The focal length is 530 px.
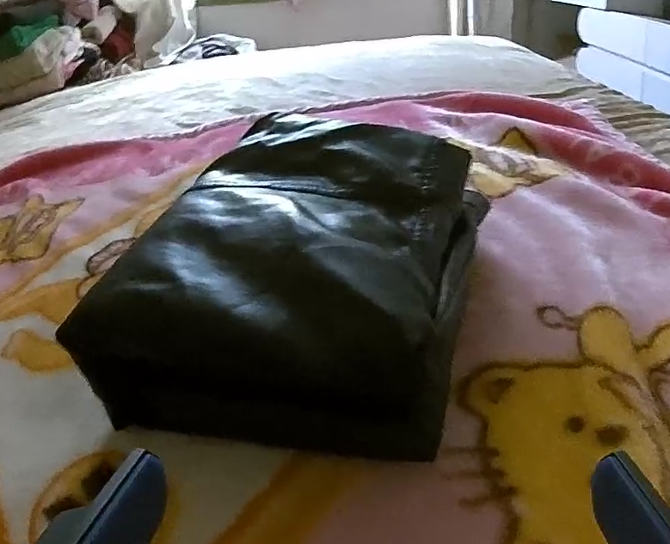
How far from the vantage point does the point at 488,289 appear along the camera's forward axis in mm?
365

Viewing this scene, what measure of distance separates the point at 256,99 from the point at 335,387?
91.7 cm

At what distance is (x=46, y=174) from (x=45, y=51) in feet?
4.66

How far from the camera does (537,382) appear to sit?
0.918 feet

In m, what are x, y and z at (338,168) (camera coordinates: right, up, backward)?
(0.002, 0.072, -0.363)

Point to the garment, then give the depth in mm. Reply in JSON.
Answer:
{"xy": [290, 297], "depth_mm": 245}

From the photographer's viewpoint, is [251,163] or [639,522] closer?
[639,522]

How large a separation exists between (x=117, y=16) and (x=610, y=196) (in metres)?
2.59

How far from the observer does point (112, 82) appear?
5.569 ft

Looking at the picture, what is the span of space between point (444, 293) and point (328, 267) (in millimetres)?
66

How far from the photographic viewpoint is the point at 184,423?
27.6cm

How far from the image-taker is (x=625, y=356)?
0.27 m

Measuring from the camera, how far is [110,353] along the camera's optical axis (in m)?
0.26

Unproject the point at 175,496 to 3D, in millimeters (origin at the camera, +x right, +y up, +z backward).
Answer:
(-83, -111, -241)

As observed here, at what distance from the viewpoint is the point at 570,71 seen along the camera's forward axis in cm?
107.0

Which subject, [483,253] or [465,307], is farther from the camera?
[483,253]

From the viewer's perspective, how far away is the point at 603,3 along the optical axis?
1.81m

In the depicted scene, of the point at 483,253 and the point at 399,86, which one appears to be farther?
the point at 399,86
